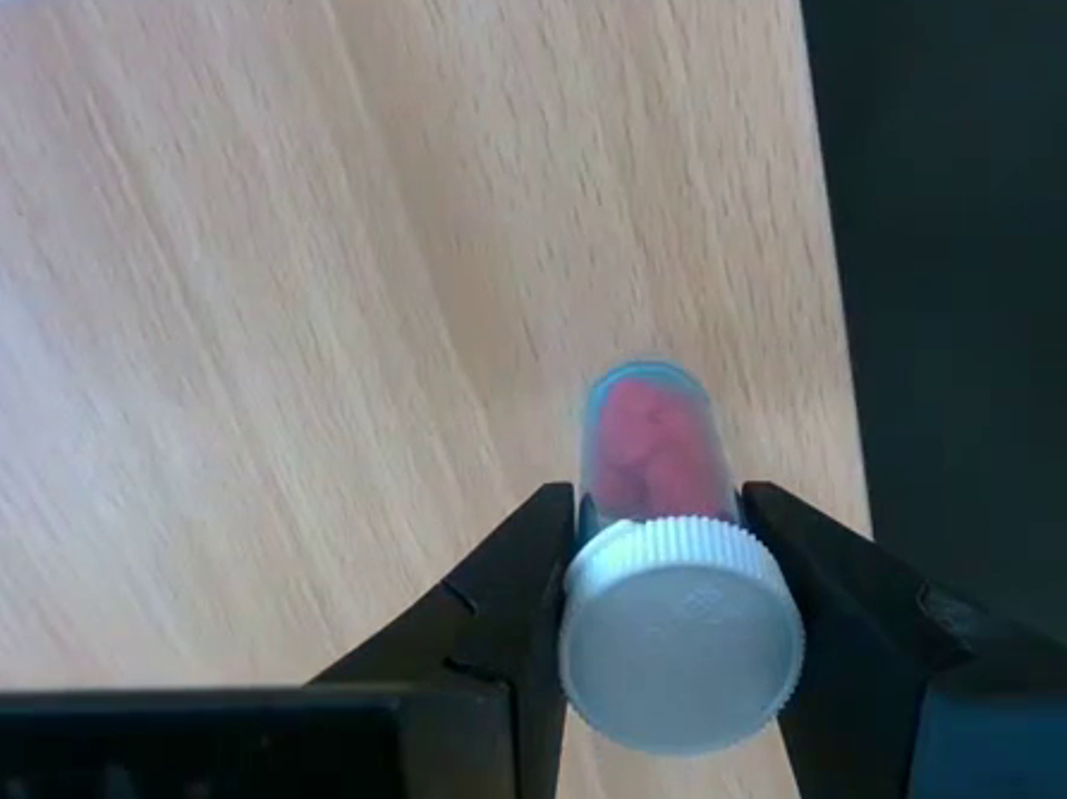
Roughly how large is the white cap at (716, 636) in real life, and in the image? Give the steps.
True size ~ 2.4 cm
Edges: (561, 636), (802, 636)
Size in pixels = 802 - 561 = 241 px
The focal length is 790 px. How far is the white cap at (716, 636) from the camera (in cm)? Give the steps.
Distance = focal length * true size / size in pixels = 790 * 2.4 / 241 = 7.9 cm
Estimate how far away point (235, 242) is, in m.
0.13
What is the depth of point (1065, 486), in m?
0.19
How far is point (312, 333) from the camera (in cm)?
13.6
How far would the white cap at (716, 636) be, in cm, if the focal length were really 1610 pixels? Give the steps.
Distance = focal length * true size / size in pixels = 1610 * 2.4 / 241 = 16.0 cm
